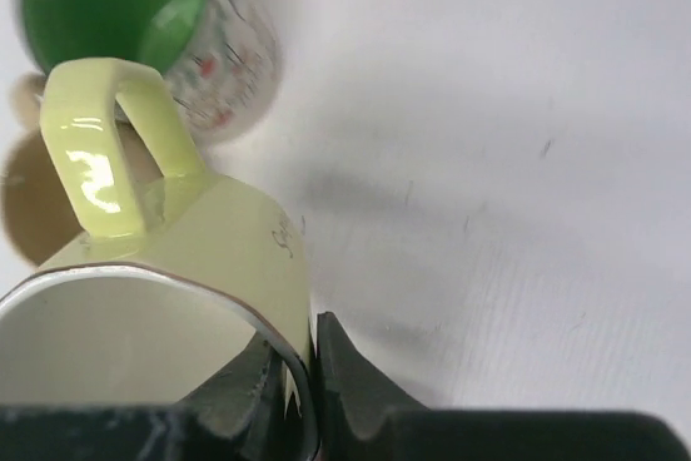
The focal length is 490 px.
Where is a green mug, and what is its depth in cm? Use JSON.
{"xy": [198, 21], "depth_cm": 21.2}
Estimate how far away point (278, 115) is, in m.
0.317
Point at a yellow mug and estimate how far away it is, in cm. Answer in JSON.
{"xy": [184, 266], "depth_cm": 10.5}
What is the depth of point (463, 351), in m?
0.297
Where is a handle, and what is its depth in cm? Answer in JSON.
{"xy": [84, 88], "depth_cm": 10.1}
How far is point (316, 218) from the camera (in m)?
0.315
